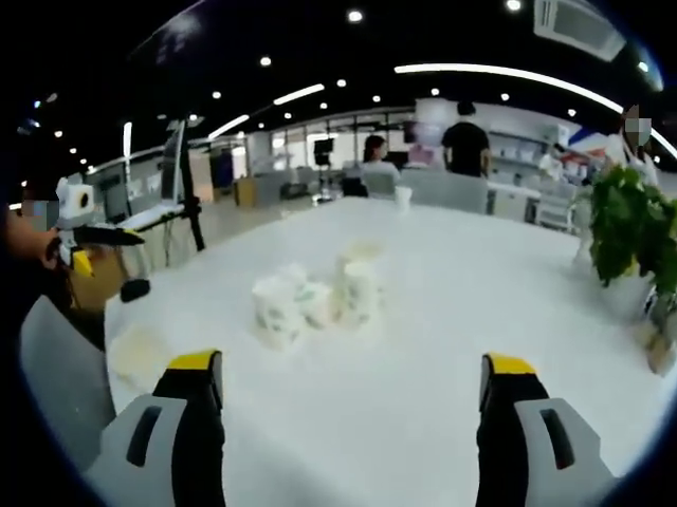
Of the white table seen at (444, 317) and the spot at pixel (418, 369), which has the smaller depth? the spot at pixel (418, 369)
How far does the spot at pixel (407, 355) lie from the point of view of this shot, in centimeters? roughly 25.9cm
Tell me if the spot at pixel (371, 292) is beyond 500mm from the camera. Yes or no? no
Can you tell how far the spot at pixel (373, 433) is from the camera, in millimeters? roughly 164mm
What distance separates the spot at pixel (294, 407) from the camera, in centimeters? roughly 19.4cm
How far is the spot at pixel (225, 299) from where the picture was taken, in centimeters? roughly 38.0cm
